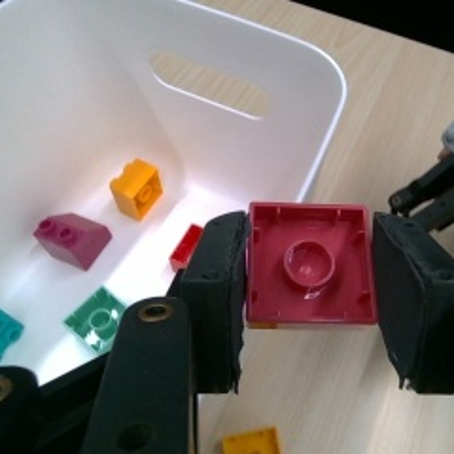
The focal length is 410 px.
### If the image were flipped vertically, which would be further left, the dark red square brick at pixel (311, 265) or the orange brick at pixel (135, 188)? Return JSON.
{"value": "the orange brick"}

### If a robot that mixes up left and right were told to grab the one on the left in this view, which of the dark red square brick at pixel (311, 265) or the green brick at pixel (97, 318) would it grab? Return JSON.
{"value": "the dark red square brick"}

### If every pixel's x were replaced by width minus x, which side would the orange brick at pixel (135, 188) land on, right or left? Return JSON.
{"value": "right"}

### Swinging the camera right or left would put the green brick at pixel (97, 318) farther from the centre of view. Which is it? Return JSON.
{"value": "right"}

